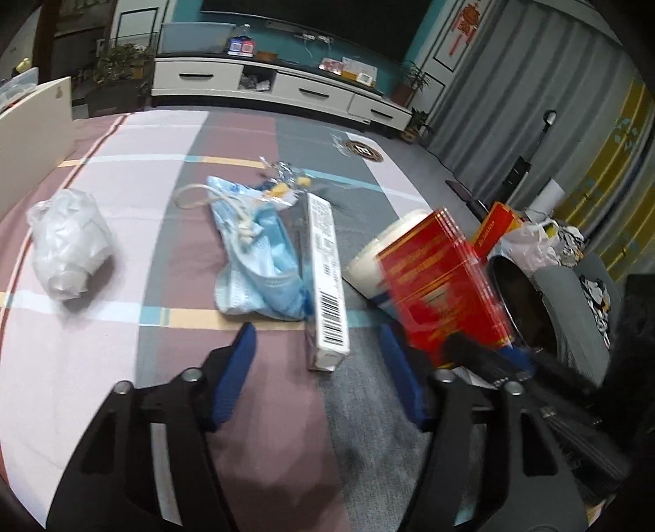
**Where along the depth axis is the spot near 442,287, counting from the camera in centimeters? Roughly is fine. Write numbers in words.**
Thirteen centimetres

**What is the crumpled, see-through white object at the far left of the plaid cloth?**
A plastic bag

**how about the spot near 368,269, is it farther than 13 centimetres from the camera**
Yes

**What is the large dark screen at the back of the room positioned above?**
It is above a long white cabinet with drawers.

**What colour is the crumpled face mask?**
Light blue

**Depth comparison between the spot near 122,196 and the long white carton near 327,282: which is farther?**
The spot near 122,196

